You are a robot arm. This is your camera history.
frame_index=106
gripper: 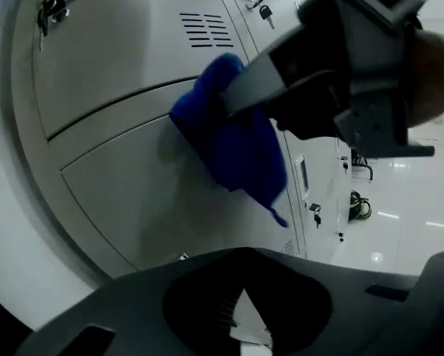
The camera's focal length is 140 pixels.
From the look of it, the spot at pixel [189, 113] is 13.1 cm from the camera.
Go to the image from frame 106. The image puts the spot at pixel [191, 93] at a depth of 13.1 cm.
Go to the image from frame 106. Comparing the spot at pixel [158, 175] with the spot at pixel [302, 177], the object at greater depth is the spot at pixel [302, 177].
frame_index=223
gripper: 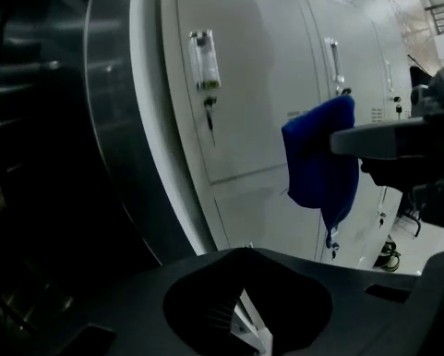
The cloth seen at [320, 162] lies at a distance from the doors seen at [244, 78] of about 20.5 cm.
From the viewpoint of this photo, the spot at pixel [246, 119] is 25.2 cm away.
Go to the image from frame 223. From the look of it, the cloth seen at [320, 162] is 13.4 cm from the camera.
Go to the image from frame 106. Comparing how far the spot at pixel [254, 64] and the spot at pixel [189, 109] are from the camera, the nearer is the spot at pixel [254, 64].
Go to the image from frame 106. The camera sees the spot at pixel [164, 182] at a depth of 14.1 cm.
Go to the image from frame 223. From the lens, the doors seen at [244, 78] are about 22.5 cm away.
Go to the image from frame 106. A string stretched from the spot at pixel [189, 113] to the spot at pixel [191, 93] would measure 2.3 cm.
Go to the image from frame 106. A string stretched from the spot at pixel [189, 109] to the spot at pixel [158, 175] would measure 7.2 cm.
